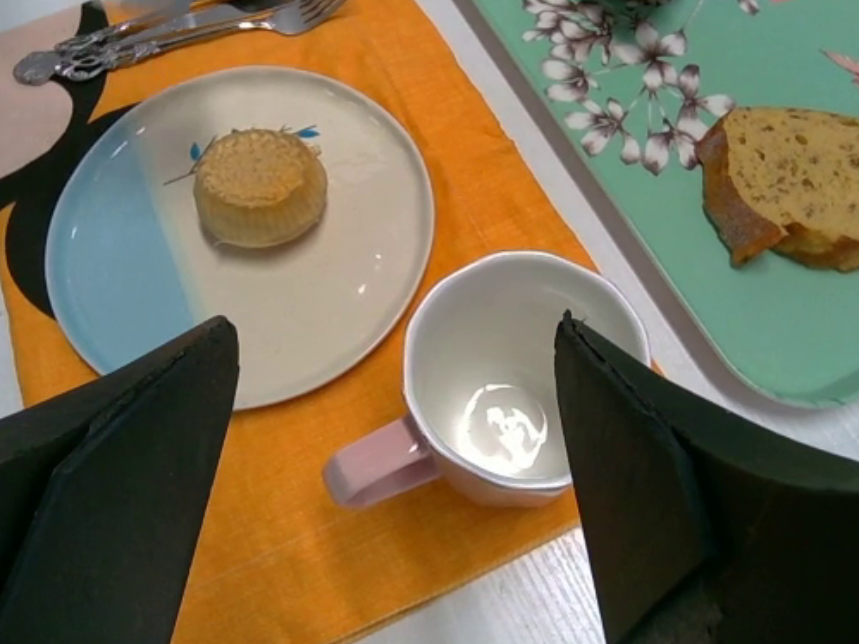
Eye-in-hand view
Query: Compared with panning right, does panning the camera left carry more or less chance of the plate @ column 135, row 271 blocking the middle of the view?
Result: more
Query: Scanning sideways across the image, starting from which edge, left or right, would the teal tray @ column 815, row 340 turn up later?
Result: left
